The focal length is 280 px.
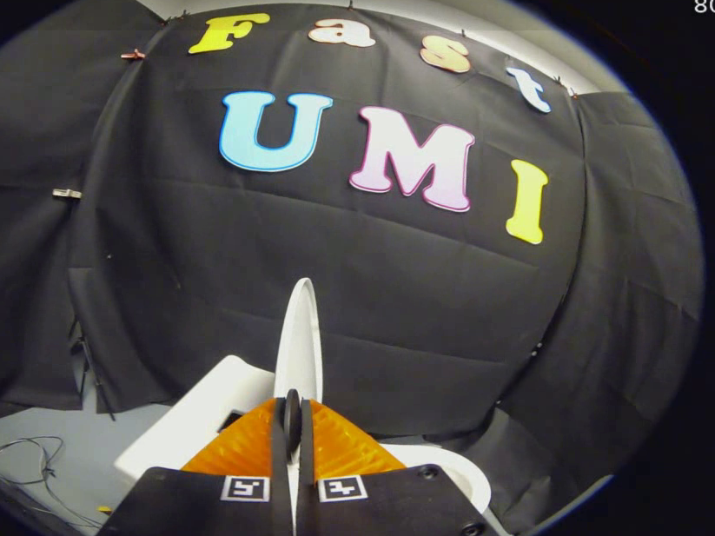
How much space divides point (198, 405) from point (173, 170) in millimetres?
772

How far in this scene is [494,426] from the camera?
950mm

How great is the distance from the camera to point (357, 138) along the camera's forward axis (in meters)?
0.750

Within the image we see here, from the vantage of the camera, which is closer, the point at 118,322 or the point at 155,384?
the point at 118,322

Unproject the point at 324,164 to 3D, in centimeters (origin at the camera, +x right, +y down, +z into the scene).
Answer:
(-8.0, -33.3, 74.8)

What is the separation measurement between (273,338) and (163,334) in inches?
15.36

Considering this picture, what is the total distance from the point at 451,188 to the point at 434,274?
0.958 ft

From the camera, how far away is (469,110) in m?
0.776

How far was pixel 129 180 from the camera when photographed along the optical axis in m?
0.670

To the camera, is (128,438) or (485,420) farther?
(485,420)

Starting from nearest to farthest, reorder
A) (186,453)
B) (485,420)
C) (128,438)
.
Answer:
(186,453)
(128,438)
(485,420)

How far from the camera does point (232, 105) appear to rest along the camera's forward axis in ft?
2.273

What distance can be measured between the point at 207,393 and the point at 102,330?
0.769 metres

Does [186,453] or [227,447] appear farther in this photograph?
[186,453]

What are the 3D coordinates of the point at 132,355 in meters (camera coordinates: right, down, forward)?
(-0.826, 0.376, 0.770)

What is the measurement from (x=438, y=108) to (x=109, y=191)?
114.8cm

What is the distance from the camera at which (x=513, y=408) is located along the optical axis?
93.2 centimetres

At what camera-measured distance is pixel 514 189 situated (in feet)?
2.668

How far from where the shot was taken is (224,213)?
730mm

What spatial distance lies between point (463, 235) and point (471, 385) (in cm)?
59.1

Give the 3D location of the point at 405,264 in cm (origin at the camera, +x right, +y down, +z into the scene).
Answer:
(13.6, -1.2, 79.6)

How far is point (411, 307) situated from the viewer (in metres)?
0.813

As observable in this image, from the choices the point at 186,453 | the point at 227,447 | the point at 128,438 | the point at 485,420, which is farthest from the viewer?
the point at 485,420
